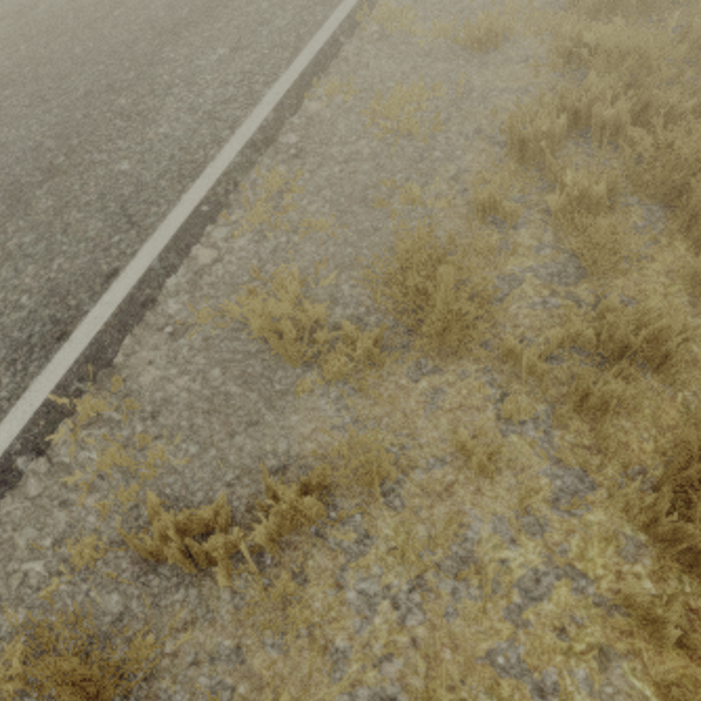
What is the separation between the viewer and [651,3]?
23.8ft

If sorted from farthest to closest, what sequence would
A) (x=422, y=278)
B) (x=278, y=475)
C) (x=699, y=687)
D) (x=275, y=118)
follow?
(x=275, y=118) → (x=422, y=278) → (x=278, y=475) → (x=699, y=687)

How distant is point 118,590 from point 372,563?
4.63 ft

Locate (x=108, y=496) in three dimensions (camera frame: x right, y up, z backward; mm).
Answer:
(-1525, -903, -4092)

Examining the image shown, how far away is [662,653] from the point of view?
3516 millimetres

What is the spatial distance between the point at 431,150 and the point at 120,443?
3706 mm

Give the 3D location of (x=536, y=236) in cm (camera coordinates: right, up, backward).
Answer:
(133, 87, -521)

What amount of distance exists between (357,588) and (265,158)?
407cm

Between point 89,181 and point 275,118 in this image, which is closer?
point 89,181

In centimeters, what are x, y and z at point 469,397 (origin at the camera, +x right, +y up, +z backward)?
(69, -27, -435)

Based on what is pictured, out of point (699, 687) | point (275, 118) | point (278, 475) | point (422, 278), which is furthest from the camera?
point (275, 118)

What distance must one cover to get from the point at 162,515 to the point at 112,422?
3.75 feet

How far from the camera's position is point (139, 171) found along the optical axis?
19.8ft

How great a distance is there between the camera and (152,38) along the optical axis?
781 centimetres

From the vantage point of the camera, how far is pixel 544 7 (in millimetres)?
7512

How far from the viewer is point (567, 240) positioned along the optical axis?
16.9 feet

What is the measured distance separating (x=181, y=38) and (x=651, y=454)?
6.78 metres

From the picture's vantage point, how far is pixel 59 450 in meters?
4.31

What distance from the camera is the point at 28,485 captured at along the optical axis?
4.15m

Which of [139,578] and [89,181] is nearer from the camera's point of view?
[139,578]

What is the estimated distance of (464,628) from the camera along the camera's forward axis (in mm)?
3515

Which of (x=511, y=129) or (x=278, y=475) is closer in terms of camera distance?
(x=278, y=475)

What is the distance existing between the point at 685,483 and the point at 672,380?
81cm
